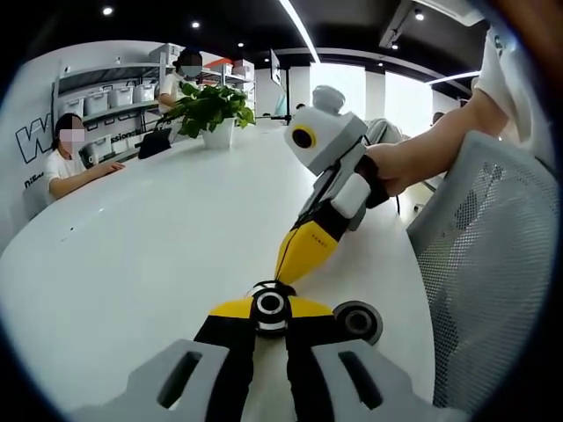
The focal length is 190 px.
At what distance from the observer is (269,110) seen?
4995 mm

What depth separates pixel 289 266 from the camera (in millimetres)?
127

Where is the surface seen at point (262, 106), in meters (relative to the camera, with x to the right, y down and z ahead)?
(-0.463, -3.255, 5.001)

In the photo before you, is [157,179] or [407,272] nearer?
[407,272]

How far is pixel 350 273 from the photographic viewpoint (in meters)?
0.167

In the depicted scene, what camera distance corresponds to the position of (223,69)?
265.3cm

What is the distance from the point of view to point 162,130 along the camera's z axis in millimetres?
799

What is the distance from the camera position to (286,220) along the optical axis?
0.250 m

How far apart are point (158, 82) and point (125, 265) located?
109.38 inches

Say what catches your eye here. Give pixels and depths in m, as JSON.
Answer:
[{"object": "small metal wheel", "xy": [270, 304], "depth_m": 0.120}, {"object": "potted plant", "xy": [212, 109], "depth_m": 0.610}, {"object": "bare metal wheel", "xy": [358, 321], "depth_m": 0.104}]

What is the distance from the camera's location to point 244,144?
772 mm

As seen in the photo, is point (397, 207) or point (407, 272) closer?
point (407, 272)

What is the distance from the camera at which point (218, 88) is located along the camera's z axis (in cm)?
61.9

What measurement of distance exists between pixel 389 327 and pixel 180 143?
1.275m

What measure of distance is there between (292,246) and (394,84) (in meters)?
6.114

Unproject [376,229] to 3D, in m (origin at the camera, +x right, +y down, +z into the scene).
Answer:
(0.136, 0.022, 0.230)

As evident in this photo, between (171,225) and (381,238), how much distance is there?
11.38 inches

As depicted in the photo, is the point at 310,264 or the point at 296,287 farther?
the point at 296,287
